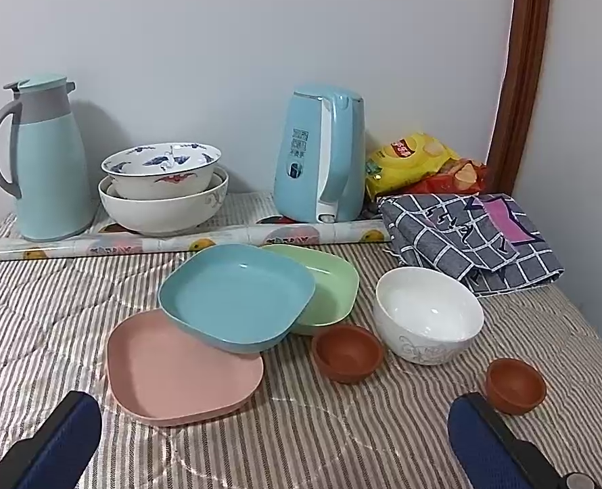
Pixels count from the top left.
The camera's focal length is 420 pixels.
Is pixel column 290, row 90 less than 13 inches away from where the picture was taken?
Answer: No
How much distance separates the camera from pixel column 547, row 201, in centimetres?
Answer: 72.7 centimetres
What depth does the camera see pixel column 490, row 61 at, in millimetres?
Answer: 734 millimetres
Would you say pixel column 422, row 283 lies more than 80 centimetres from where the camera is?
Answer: No
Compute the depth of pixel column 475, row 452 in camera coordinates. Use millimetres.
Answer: 92 millimetres
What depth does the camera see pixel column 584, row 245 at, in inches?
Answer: 25.0 inches
